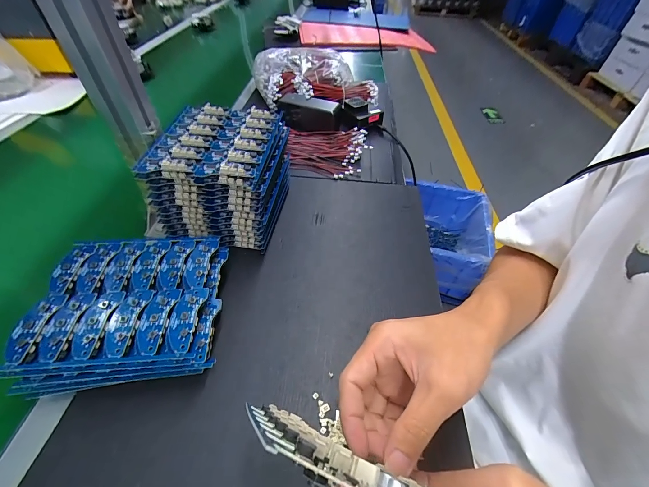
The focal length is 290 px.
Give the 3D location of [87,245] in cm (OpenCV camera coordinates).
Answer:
(-26.0, 0.2, 31.7)

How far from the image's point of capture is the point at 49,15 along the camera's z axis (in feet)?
0.820

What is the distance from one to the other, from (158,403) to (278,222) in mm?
261

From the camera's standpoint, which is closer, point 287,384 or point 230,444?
point 230,444

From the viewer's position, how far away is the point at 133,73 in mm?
305

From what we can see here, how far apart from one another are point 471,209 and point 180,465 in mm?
1322

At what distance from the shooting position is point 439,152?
192.1cm

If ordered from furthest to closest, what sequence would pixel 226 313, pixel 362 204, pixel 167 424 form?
pixel 362 204, pixel 226 313, pixel 167 424

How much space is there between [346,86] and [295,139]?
230 millimetres

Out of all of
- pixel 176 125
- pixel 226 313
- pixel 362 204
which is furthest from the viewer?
pixel 362 204

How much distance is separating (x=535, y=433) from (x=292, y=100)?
2.118 feet

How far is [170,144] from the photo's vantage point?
1.130 feet

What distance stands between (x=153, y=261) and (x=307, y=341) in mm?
184

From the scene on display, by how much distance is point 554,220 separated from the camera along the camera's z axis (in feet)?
0.902

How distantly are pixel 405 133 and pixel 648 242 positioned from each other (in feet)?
5.389

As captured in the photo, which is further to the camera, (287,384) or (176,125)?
(176,125)

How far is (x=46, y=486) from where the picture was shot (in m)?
0.230

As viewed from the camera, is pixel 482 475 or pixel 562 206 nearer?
pixel 482 475

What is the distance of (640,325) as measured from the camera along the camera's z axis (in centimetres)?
21.6

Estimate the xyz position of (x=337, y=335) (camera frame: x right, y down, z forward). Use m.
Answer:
(0.015, 0.102, 0.321)

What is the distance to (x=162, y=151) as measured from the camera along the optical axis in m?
0.334

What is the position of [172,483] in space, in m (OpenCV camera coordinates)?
(-0.123, 0.194, 0.234)

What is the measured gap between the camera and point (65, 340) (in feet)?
0.813
